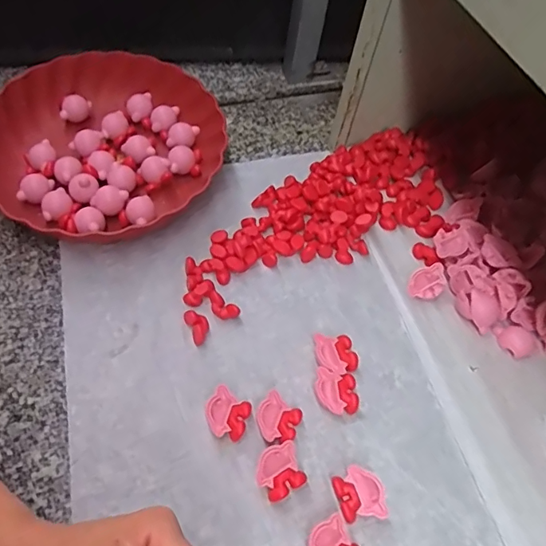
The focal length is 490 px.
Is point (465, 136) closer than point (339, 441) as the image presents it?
No

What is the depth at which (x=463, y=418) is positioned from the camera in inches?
16.32

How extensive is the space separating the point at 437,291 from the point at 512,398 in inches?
4.03

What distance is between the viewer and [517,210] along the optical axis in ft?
1.609

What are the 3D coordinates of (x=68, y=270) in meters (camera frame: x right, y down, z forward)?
(-0.192, -0.002, 0.443)

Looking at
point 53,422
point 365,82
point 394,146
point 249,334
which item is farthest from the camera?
point 394,146

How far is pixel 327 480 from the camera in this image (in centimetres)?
37.8

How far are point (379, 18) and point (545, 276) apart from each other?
264 millimetres

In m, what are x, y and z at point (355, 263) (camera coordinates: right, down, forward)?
(0.078, -0.009, 0.487)

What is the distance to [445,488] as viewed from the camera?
1.272 ft

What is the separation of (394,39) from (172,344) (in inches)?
13.06

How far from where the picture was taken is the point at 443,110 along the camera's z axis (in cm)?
52.2

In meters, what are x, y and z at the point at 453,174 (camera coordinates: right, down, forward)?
(0.183, -0.101, 0.527)

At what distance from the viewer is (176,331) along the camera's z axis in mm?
423

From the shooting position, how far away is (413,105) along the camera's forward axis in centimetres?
52.1

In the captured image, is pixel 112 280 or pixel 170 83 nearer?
pixel 112 280

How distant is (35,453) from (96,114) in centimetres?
35.8

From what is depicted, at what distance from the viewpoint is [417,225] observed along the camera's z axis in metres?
0.493

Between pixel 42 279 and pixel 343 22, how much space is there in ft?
1.459

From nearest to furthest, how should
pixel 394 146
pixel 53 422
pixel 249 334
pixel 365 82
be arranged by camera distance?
pixel 53 422, pixel 249 334, pixel 365 82, pixel 394 146

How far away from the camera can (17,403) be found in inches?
14.76

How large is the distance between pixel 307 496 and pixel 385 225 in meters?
0.262

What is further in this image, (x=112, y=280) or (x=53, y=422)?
(x=112, y=280)
